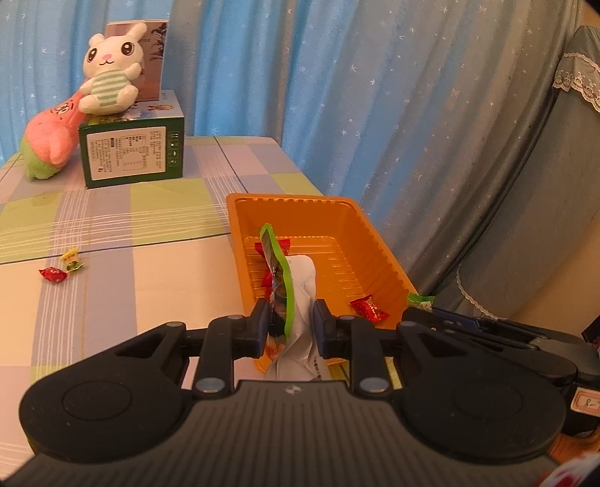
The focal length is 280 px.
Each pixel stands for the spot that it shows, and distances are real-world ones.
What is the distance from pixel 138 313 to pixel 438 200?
42.58 inches

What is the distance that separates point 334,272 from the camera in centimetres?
42.4

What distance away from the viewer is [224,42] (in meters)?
0.635

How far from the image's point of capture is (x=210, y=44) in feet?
1.967

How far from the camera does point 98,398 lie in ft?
0.151

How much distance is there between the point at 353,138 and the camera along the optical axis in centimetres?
83.9

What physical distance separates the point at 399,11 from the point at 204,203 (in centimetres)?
76.4

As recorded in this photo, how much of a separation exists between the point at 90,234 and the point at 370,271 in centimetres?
43.3

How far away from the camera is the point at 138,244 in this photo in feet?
1.212

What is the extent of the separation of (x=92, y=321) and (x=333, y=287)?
0.329 metres

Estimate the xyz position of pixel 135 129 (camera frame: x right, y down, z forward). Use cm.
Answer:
(-27.7, -19.1, 41.4)

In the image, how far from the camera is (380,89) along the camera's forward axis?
0.757 meters

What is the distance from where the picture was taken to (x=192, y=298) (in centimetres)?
33.0

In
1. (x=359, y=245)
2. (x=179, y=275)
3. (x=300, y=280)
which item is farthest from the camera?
(x=359, y=245)

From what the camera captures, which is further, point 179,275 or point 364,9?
point 364,9

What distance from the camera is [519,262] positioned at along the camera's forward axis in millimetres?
851

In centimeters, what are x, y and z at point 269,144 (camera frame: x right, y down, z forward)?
(-6.5, -25.4, 74.0)

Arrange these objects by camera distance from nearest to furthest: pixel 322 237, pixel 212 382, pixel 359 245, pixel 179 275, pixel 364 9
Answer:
1. pixel 212 382
2. pixel 179 275
3. pixel 359 245
4. pixel 322 237
5. pixel 364 9

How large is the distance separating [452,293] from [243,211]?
1144 millimetres

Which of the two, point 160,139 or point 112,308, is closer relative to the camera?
point 112,308

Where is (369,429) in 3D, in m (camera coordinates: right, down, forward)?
(0.016, 0.039, 0.046)

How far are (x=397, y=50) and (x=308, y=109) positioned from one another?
352 mm

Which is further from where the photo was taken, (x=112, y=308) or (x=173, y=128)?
(x=173, y=128)
